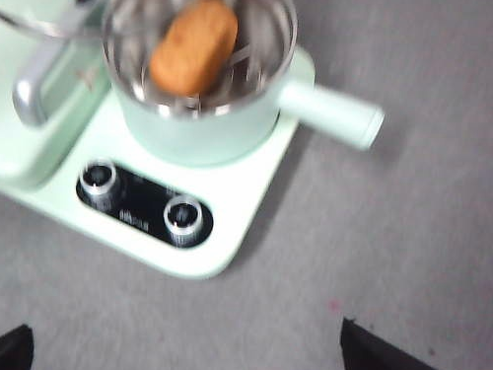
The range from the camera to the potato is 0.352 m.
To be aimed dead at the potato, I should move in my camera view up.
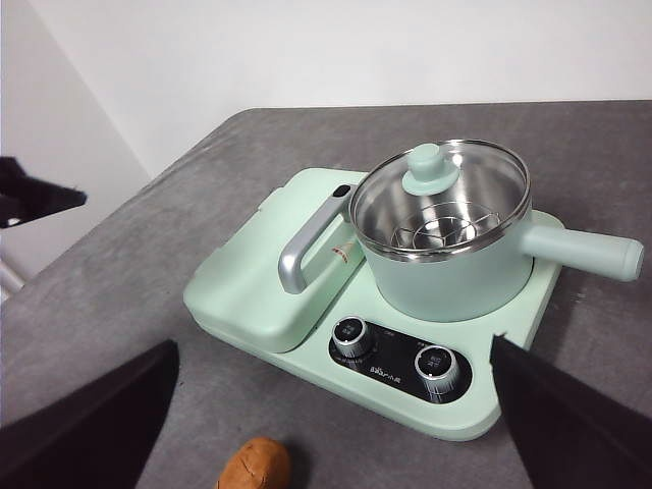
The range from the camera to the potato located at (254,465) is 0.378 m.
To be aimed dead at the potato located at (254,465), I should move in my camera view down.
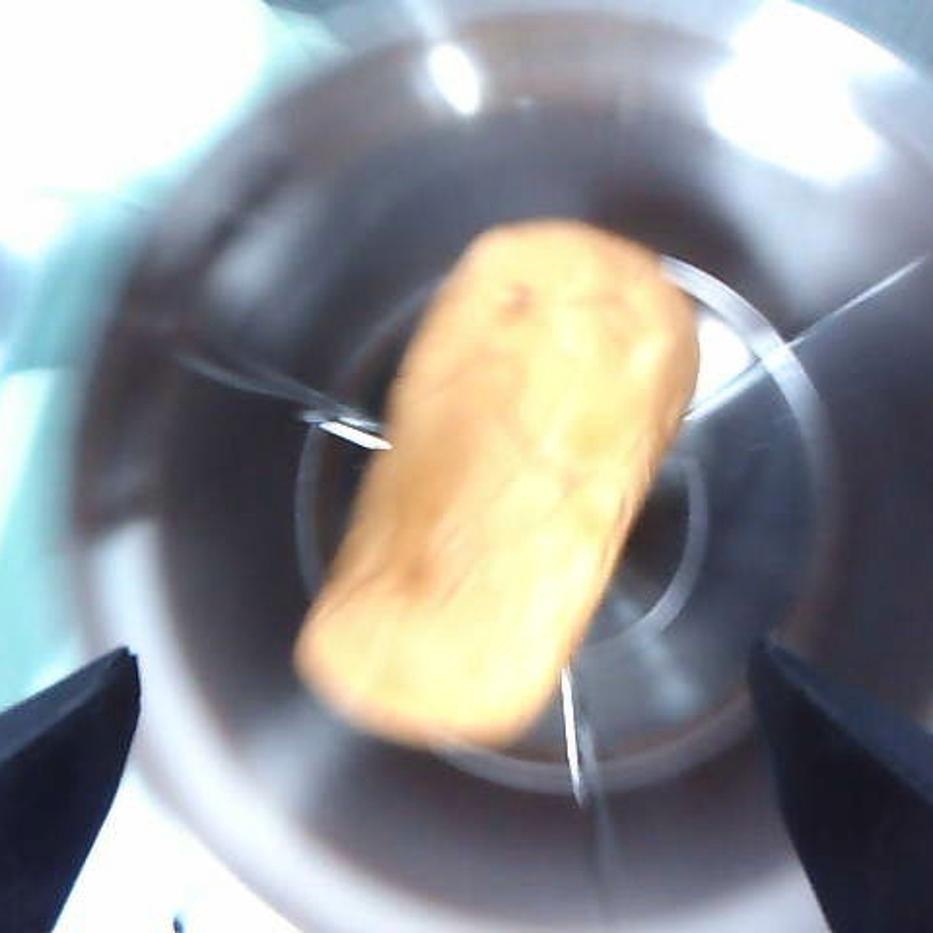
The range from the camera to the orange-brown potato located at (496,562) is 0.134 m.
